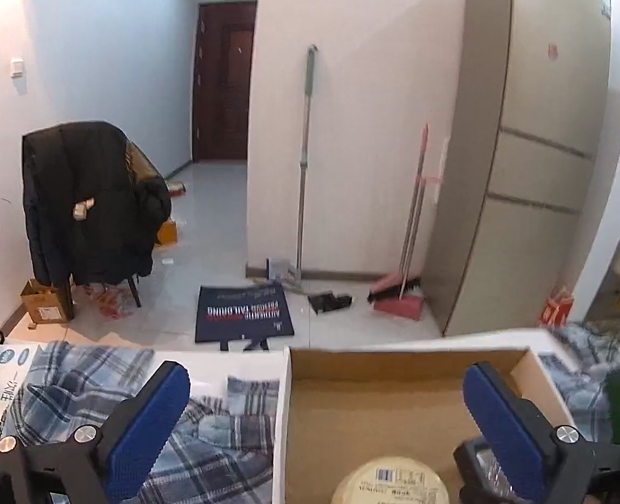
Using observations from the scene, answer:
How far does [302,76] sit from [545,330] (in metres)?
1.349

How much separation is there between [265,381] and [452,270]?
49.37 inches

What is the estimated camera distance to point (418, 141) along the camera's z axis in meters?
1.426

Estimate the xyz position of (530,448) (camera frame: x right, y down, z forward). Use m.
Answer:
(0.055, 0.049, 0.058)

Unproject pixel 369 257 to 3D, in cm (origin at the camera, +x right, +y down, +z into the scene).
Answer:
(31.3, 2.9, 171.1)

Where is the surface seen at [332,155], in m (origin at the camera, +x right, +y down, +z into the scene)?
(0.102, -0.444, 1.476)

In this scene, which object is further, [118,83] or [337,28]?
[118,83]

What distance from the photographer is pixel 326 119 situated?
140.2 cm

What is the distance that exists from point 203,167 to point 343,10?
9.716ft

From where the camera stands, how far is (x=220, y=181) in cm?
330.3

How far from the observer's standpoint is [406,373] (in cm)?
27.1

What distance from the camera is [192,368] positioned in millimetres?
289

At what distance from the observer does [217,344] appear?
1.306m

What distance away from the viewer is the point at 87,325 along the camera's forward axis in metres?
1.295

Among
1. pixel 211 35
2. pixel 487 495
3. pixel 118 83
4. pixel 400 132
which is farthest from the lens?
pixel 211 35

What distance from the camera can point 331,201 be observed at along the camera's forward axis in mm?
1574

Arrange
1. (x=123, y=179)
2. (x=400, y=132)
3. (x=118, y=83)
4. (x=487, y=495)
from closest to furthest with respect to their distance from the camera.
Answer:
(x=487, y=495) → (x=123, y=179) → (x=400, y=132) → (x=118, y=83)

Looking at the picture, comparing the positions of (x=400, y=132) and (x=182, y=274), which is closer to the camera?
(x=400, y=132)

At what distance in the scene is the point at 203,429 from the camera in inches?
8.50

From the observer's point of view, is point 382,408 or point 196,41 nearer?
point 382,408

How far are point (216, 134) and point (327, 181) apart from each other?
114.00 inches

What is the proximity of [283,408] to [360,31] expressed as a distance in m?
1.499

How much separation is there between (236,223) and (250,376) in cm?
217.7
